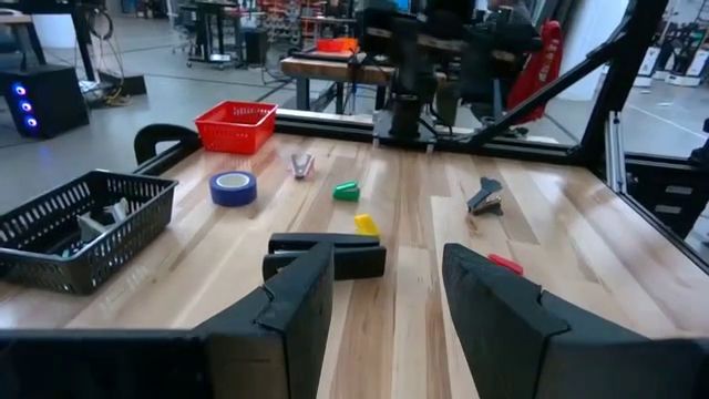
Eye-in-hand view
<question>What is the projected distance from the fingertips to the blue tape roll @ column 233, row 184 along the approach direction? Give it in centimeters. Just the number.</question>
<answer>36.5</answer>
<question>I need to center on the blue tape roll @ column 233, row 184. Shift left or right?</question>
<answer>left</answer>
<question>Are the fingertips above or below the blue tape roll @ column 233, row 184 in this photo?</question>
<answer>below</answer>
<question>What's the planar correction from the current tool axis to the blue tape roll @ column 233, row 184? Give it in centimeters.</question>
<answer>left 17.8, down 8.6</answer>
